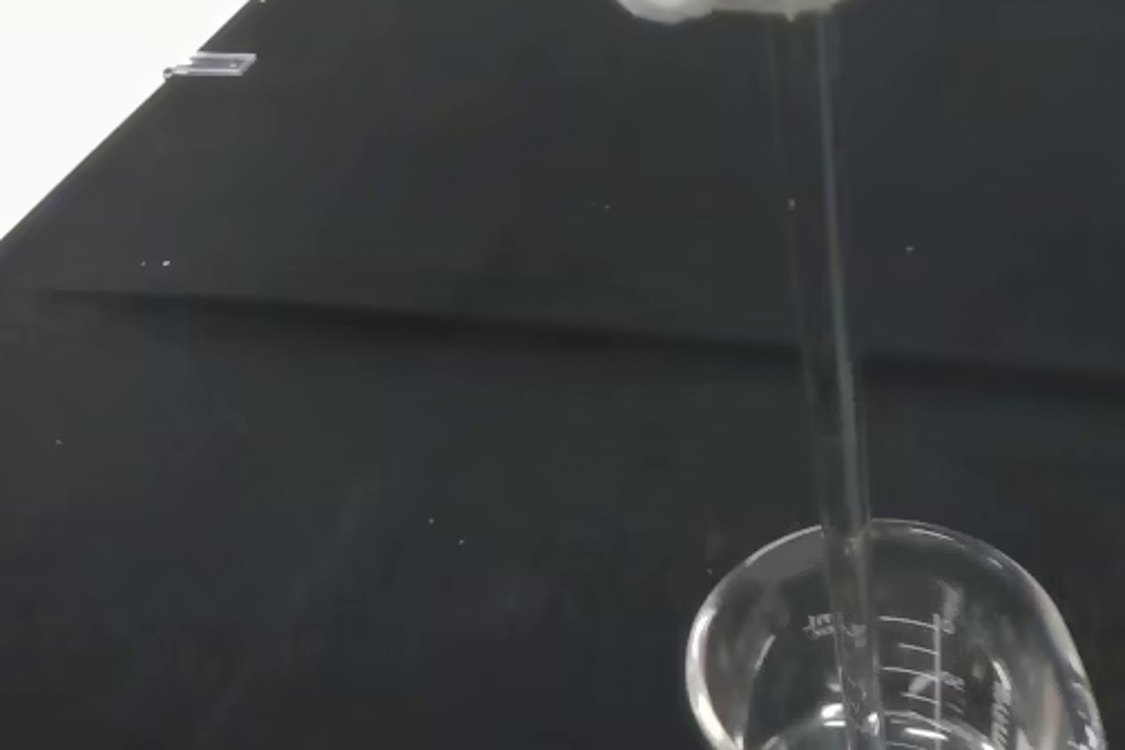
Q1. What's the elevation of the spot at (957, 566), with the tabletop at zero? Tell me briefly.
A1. The spot at (957, 566) is 9.1 cm above the tabletop.

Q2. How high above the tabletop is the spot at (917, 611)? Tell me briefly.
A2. Relative to the tabletop, the height of the spot at (917, 611) is 7.7 cm.

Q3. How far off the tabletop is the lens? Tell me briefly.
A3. The lens's height over the tabletop is 30.0 cm.

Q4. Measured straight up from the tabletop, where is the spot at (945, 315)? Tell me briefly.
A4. Measured up from the tabletop, the spot at (945, 315) is at 0.0 cm.

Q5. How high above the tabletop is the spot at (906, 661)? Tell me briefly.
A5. The spot at (906, 661) is 6.1 cm above the tabletop.

